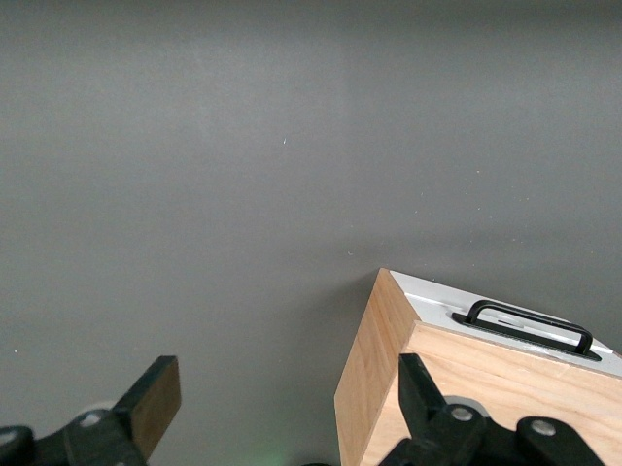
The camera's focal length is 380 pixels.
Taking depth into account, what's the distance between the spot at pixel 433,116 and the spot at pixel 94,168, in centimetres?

53 cm.

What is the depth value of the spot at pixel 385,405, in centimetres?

43 cm.

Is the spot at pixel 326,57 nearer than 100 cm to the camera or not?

Yes.

